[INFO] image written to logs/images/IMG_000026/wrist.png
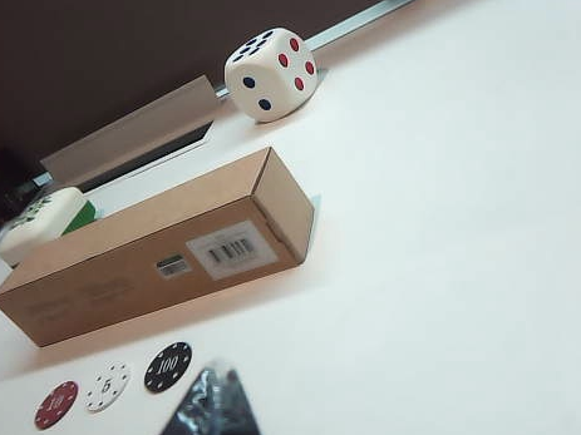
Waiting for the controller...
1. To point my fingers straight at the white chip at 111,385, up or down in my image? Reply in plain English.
Down, in the image.
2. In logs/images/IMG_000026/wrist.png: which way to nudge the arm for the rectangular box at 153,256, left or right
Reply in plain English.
My answer: left.
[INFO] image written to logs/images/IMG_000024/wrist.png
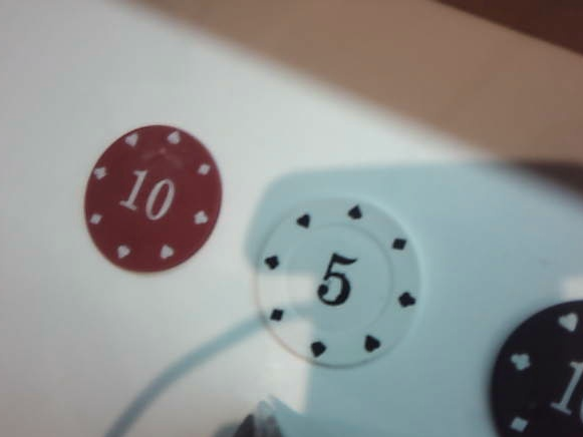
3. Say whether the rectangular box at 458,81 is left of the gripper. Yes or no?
no
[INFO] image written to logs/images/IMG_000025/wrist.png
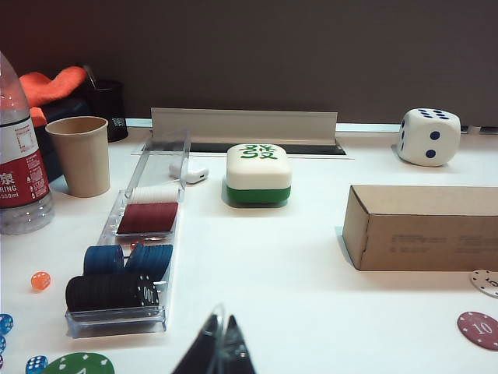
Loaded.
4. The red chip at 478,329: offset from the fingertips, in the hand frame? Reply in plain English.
197 millimetres to the right, 171 millimetres down and 141 millimetres forward to get there.
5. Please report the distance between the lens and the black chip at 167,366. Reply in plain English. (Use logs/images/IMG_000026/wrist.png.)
About 394 millimetres.
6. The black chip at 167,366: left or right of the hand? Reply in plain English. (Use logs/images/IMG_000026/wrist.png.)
It's left for the black chip at 167,366.
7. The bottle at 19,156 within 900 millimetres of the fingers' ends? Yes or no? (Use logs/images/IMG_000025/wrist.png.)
yes
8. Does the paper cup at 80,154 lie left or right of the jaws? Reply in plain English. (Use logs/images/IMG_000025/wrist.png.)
The paper cup at 80,154? left.
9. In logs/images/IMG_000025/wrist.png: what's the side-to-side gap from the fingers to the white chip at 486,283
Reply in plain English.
About 237 millimetres to the right, I think.
